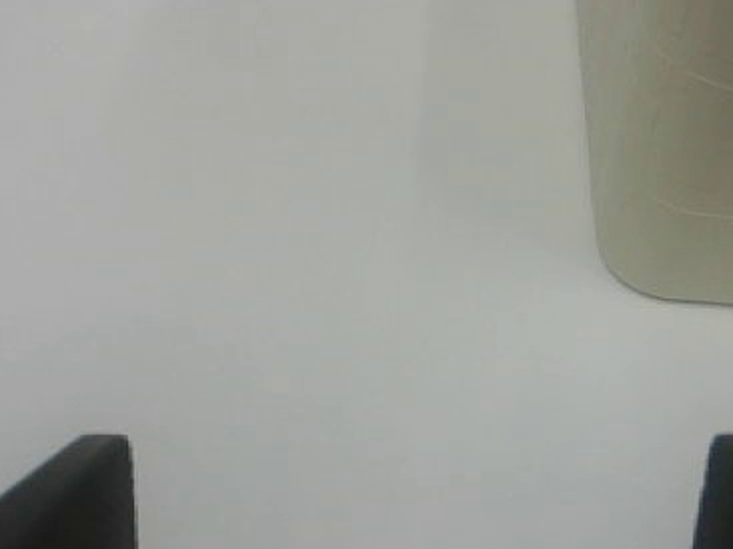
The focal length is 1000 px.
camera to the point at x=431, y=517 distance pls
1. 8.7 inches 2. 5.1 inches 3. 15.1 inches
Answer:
3
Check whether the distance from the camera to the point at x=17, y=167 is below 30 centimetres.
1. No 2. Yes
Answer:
1
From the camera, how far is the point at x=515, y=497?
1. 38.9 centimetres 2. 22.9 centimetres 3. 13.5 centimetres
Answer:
1
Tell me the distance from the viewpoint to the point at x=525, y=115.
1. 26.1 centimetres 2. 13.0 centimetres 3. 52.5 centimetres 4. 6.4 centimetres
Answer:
3
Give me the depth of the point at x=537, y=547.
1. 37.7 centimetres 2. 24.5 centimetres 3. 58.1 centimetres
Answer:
1
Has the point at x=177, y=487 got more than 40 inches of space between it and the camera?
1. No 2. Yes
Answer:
1
